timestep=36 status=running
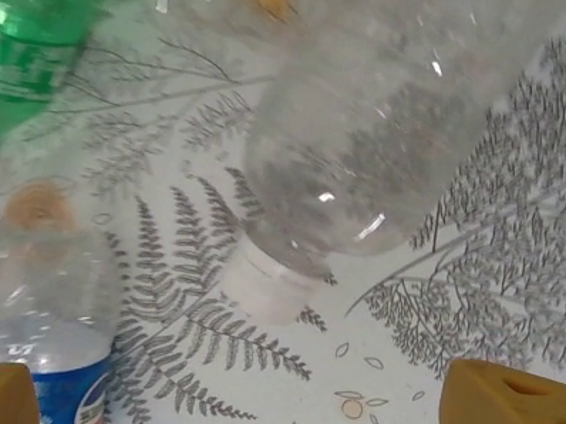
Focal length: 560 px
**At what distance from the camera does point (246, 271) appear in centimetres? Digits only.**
17.6

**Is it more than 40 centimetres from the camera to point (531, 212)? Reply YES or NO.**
NO

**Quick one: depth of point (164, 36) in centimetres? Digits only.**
23.2

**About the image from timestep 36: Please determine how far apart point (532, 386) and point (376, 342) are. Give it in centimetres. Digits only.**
12.7

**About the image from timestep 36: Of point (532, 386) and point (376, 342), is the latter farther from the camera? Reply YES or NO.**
YES

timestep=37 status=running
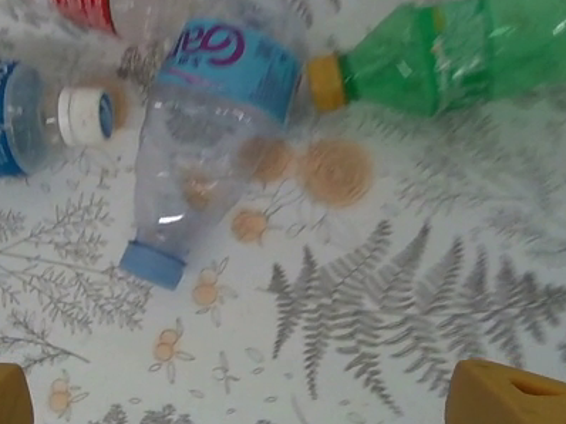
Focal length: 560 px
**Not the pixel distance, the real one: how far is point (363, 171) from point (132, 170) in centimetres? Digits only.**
13.1

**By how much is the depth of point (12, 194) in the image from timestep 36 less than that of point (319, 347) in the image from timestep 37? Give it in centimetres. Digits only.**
4.2

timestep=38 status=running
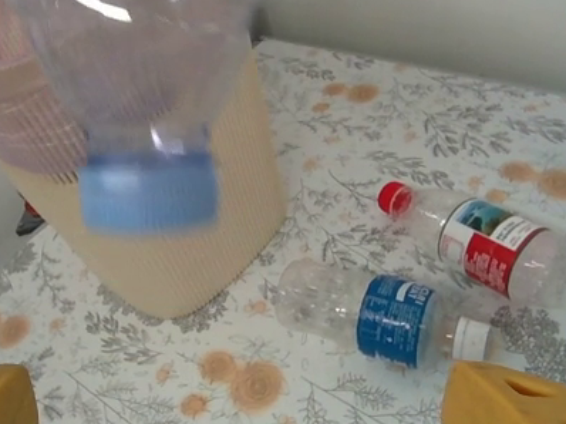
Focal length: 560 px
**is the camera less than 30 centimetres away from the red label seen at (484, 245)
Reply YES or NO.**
NO

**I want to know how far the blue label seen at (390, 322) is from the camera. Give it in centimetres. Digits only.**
42.3

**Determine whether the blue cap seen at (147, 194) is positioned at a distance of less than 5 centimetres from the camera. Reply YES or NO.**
NO

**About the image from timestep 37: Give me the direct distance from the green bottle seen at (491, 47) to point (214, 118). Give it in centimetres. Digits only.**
13.9

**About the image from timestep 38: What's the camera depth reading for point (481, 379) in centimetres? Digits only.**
8.6

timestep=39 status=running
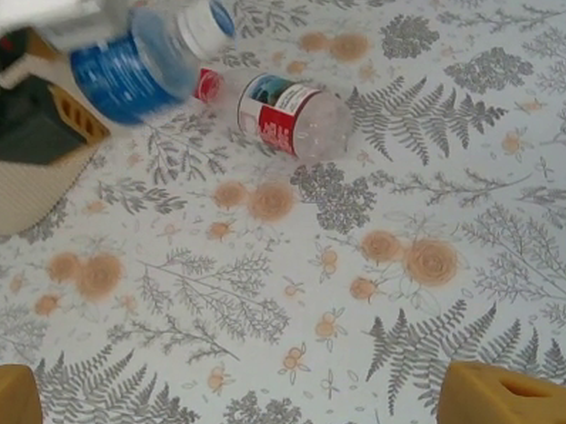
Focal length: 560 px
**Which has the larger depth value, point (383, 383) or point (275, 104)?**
point (275, 104)

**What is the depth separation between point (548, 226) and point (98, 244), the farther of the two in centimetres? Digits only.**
7.7

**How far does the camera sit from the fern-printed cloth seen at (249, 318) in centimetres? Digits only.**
46.2

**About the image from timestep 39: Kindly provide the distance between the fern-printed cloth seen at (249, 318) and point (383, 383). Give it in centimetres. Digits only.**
11.5

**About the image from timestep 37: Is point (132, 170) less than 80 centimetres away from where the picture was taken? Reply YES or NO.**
YES

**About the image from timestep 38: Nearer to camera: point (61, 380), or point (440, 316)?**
point (440, 316)

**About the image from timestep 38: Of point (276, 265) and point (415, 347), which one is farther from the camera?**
point (276, 265)

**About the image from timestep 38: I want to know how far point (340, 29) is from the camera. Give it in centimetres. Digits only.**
84.0

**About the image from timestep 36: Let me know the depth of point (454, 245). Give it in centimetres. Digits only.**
20.2

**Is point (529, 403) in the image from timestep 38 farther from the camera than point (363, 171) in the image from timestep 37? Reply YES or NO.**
NO

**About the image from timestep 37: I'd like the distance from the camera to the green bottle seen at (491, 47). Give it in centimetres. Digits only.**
27.3

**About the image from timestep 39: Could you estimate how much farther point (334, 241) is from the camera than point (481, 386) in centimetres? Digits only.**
39.7

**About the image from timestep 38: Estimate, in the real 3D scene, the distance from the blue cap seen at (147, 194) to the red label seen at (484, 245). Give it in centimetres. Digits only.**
37.9

